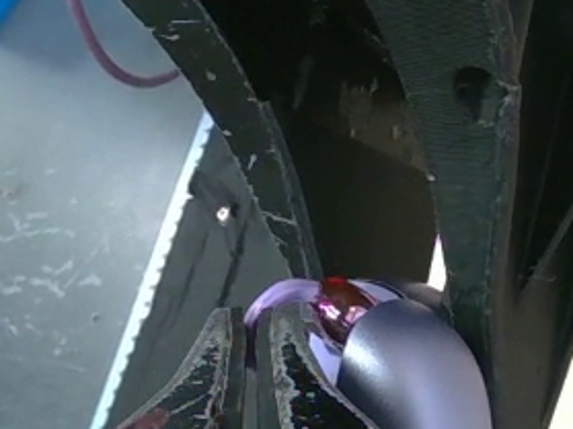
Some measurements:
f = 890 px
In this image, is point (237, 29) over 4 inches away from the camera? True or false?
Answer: True.
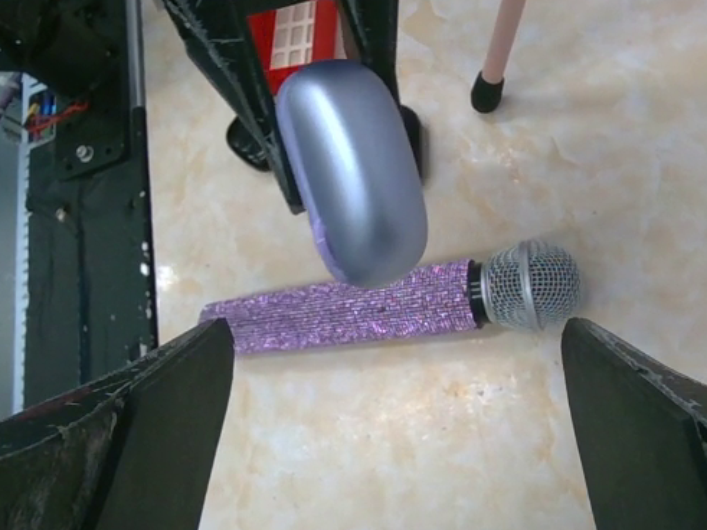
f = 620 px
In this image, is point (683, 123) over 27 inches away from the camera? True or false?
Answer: False.
